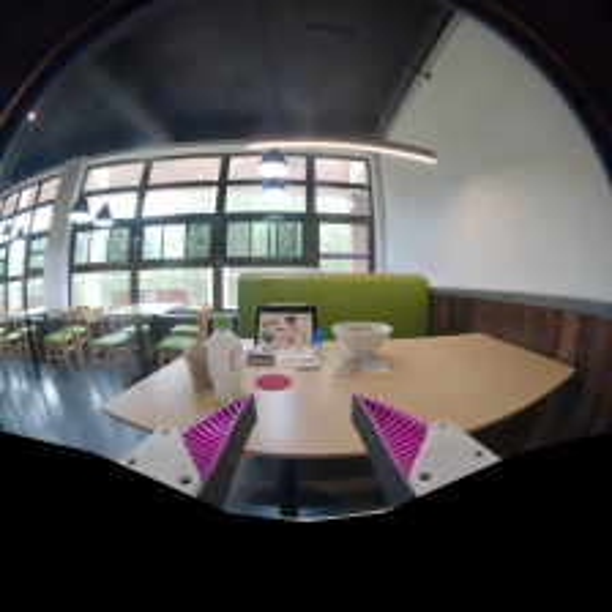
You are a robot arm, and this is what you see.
Let me know the depth of the white bowl @ (359, 342). Give it in meters.
Estimated at 0.69m.

Find the distance between the small red disc @ (271, 383) and the white bowl @ (359, 342). Give it in meters.
My estimate is 0.29m.

camera to the laptop @ (285, 326) distance pls
Give it in meters.
I'd say 0.95m.

Ranking the spot at (402, 280) and the counter @ (411, 383) by distance from the camera, which comes out farther?
The spot at (402, 280) is the more distant one.

Distance of the small red disc @ (271, 383) from the lens, in meters?
Around 0.55m.

How far from the camera would you say the spot at (157, 137) is, in meters?
I'd estimate 2.29m.

Depth estimate for the spot at (454, 159), please. Give it in meters.
1.33m or so.

what depth is the spot at (331, 296) at
Give it in meters.
I'd estimate 1.51m.

